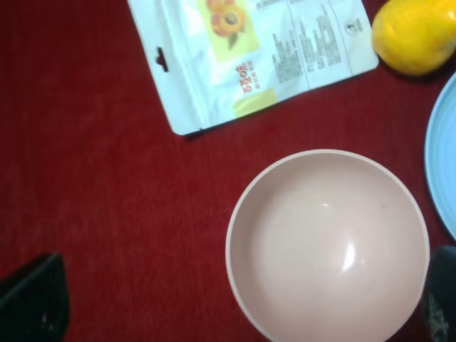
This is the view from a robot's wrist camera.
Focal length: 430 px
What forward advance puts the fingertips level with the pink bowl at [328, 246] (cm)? ~22.0 cm
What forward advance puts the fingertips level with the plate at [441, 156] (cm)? ~26.2 cm
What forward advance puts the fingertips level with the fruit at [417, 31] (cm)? ~26.2 cm
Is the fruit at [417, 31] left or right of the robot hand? right
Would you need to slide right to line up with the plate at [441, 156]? yes
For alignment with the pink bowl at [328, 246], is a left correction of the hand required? no
